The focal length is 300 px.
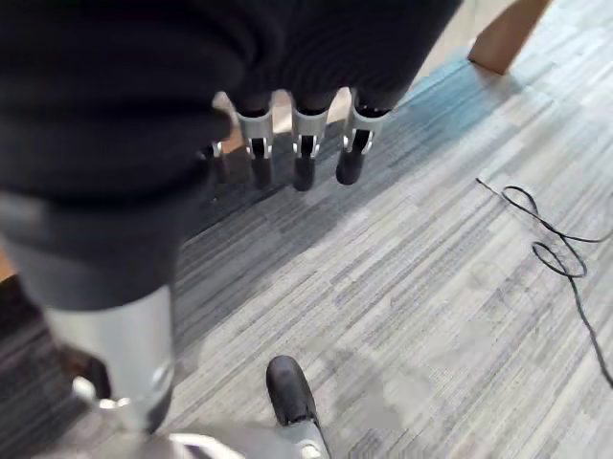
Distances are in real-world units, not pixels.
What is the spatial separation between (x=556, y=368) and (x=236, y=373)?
1.934 ft

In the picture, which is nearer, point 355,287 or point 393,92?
point 393,92

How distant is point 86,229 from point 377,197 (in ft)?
2.399

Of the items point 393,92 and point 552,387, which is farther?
point 552,387

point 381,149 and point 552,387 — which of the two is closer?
point 552,387

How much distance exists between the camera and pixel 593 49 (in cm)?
101.9

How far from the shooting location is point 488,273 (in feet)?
2.111

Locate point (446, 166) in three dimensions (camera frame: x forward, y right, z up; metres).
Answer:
(0.788, 0.386, 0.210)

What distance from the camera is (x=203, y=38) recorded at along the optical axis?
2.11 inches

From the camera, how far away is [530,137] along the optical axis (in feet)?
2.739

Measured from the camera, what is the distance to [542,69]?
97.0 cm

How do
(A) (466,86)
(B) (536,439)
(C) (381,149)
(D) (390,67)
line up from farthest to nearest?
(A) (466,86) → (C) (381,149) → (B) (536,439) → (D) (390,67)

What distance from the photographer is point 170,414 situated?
51.5cm

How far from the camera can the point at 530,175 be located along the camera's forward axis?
773 mm

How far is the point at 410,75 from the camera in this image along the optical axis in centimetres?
8.5

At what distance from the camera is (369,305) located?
1.999 ft

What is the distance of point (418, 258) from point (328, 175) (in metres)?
0.307

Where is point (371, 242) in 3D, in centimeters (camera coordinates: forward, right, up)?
(68.0, 16.2, 1.0)

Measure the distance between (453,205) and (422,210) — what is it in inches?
3.11

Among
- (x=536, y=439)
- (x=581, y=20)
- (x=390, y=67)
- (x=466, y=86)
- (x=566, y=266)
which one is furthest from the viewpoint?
(x=581, y=20)

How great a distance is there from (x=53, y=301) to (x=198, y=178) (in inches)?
1.87

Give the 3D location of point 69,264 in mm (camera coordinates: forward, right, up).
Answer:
(67, -51, -4)
